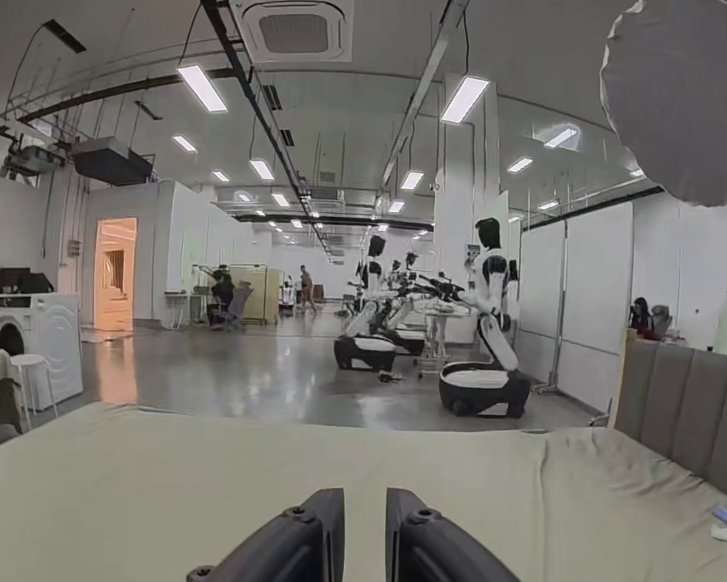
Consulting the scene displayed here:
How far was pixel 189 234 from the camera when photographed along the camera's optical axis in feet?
23.538

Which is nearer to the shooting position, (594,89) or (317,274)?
(594,89)

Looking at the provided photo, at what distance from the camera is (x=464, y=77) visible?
352.6 cm

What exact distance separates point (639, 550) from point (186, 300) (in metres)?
7.782

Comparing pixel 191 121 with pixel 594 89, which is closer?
pixel 594 89

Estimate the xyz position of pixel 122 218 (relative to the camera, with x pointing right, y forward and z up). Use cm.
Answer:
(-502.8, 633.4, 168.6)

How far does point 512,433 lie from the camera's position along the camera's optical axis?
1.046 metres

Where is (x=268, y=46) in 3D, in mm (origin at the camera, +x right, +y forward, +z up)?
(-891, 2848, 2364)

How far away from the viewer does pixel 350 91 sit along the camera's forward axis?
6597mm

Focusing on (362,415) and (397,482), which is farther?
(362,415)

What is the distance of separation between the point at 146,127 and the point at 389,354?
8.181m

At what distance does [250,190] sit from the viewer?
8261mm

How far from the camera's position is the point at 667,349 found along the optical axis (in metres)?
0.845

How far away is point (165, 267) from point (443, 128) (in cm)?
590.8

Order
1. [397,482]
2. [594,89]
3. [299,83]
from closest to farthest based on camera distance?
[397,482], [594,89], [299,83]

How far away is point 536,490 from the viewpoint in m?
0.666

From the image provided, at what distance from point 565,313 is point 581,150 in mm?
6108

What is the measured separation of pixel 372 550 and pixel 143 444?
2.243ft

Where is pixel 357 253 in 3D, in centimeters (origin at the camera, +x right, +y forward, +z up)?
(-14.6, 828.6, 88.2)

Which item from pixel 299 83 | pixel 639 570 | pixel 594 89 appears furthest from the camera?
pixel 299 83

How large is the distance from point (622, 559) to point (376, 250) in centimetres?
386.9

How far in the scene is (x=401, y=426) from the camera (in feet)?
7.486

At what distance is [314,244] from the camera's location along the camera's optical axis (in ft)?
26.989
